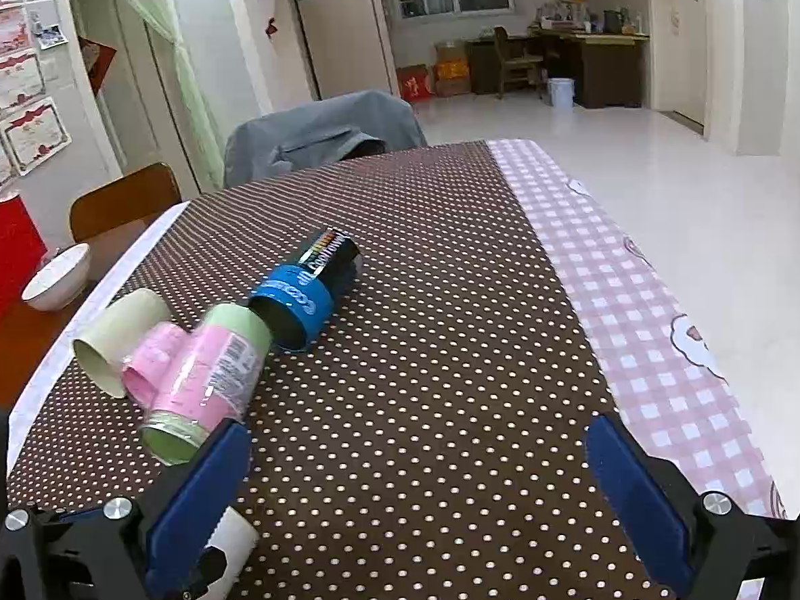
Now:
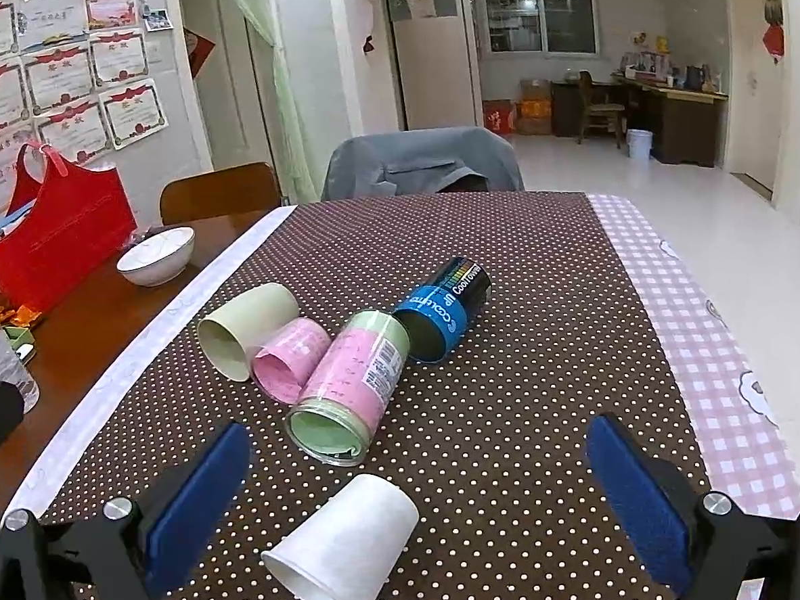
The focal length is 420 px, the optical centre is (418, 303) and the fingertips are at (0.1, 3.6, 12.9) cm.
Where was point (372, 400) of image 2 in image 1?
[217, 405]
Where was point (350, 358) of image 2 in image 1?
[194, 362]
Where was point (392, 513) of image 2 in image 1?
[229, 536]
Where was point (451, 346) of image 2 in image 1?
[316, 330]
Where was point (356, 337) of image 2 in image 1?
[204, 337]
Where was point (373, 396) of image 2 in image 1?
[219, 401]
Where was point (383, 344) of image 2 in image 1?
[230, 340]
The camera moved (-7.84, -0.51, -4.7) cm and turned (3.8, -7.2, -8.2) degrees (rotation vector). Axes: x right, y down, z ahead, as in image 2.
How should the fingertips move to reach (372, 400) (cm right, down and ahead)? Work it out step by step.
Match in image 1: (217, 405)
Lens distortion: too large to triangulate
Depth by eye ≈ 31.5 cm
Right of the camera ≈ -3.5 cm
Down from the camera ≈ 7.5 cm
Offset = (right, down, depth) − fingertips = (-3.5, 7.5, 31.5) − (0.1, 3.6, 12.9) = (-3.6, 3.9, 18.6) cm
Is that point where the fingertips would close? no
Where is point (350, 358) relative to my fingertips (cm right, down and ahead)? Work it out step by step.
Match in image 1: (194, 362)
Lens distortion: too large to triangulate
Depth by eye ≈ 33.3 cm
Right of the camera = (x − centre x) × depth ÷ focal length = (350 − 418) × 33.3 ÷ 420 = -5.4 cm
Down from the camera = (y − centre y) × depth ÷ focal length = (358 − 303) × 33.3 ÷ 420 = 4.4 cm
Offset = (right, down, depth) − fingertips = (-5.4, 4.4, 33.3) − (0.1, 3.6, 12.9) = (-5.5, 0.8, 20.4) cm
Is that point where the fingertips would close? no
